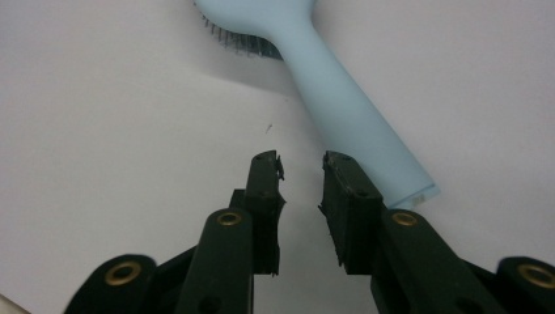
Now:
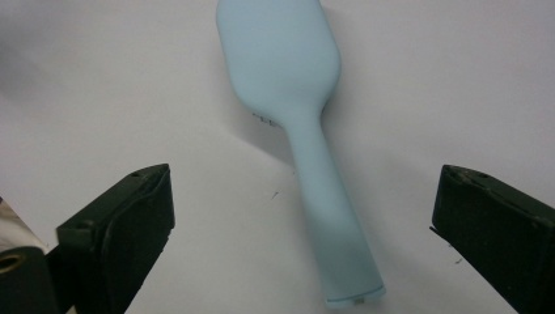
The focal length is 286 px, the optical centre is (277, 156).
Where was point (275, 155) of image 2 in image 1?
[260, 86]
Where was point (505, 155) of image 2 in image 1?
[509, 44]
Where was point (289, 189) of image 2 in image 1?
[285, 118]
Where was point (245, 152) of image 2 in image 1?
[222, 90]
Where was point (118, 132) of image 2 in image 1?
[51, 97]
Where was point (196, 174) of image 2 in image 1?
[165, 124]
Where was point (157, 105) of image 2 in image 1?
[102, 60]
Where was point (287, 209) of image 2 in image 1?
[287, 141]
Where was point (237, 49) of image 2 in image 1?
out of view
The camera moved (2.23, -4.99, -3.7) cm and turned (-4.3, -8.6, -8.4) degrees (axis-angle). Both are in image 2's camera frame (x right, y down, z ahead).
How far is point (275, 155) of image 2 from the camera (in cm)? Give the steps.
In image 1: (260, 86)
Lens distortion: small
Corrected for the turn = (260, 86) rotated by (4.3, 8.6, 8.4) degrees = (315, 64)
Parallax in y = 64 − 155 = -91 px
Pixels from centre = 64 − 156 = -92 px
Depth = (focal length × move down − pixels from centre × move ahead) ÷ parallax = (286 × (-4.99) − (-92) × (-3.7)) ÷ (-91) = (-1427.14 − 340.4) ÷ (-91) = -1767.54 ÷ (-91) = 19.4 cm
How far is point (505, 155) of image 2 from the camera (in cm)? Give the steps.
In image 1: (509, 44)
Lens distortion: small
Corrected for the turn = (509, 44) rotated by (4.3, 8.6, 8.4) degrees = (620, 44)
Parallax in x = 620 − 505 = 115 px
Pixels from centre = 620 − 277 = 343 px
Depth = (focal length × move right − pixels from centre × move ahead) ÷ parallax = (286 × 2.23 − 343 × (-3.7)) ÷ 115 = (637.78 − (-1269.1)) ÷ 115 = 1906.88 ÷ 115 = 16.6 cm
